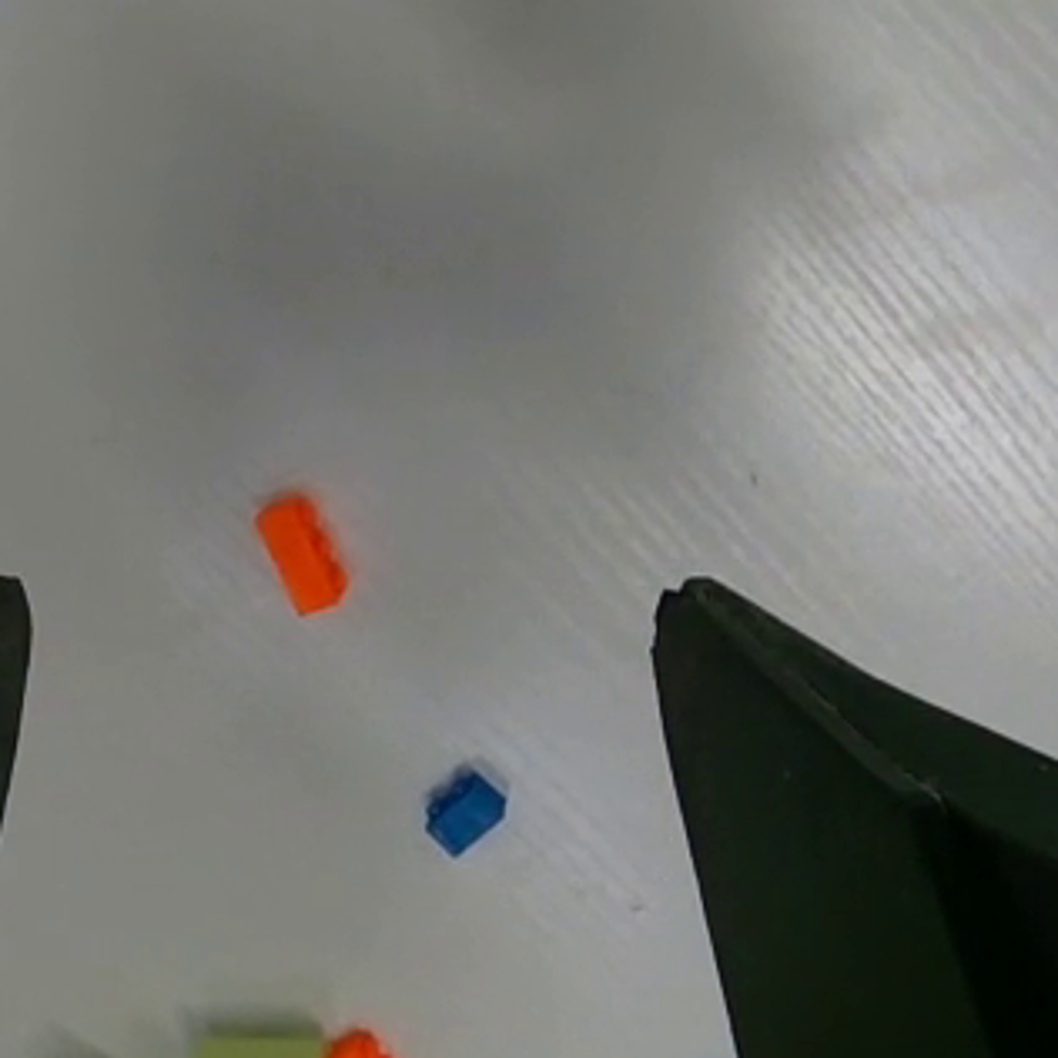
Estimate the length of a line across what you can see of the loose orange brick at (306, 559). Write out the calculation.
Physical size ~ 2.7 cm
Edges: (275, 493), (330, 608)
Size in the image = sqrt((330 - 275)**2 + (608 - 493)**2) = 127 px
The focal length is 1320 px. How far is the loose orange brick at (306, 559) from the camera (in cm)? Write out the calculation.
Distance from the camera = focal length * physical size / size in the image = 1320 * 2.7 / 127 = 28.1 cm
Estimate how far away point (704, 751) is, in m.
0.13
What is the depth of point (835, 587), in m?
0.27
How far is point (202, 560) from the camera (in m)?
0.29
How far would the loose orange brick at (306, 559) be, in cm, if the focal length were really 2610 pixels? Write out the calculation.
Distance from the camera = focal length * physical size / size in the image = 2610 * 2.7 / 127 = 55.5 cm
